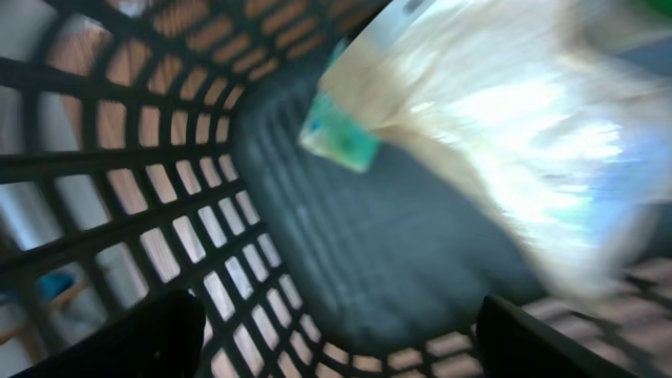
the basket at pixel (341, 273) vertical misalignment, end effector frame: 10 cm down
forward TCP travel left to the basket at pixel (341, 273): 14 cm
